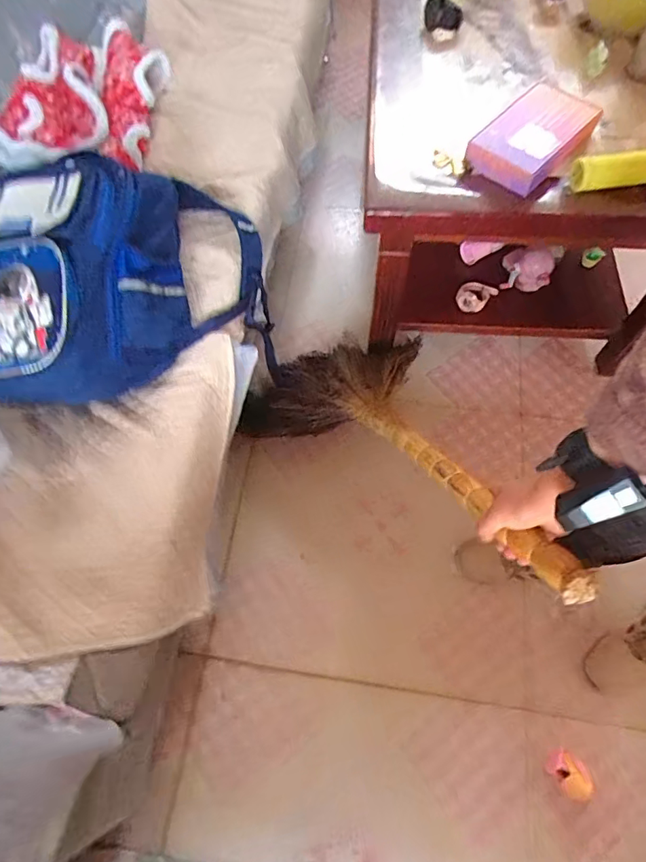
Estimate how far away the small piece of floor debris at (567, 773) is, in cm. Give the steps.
Endpoints: (555, 752), (588, 800)
Actual size ≈ 9.5 cm
Size in the image = sqrt((588 - 555)^2 + (800 - 752)^2) = 58 px
Focal length ≈ 490 px
Distance = focal length * actual size / size in the image = 490 * 9.5 / 58 = 80.3 cm
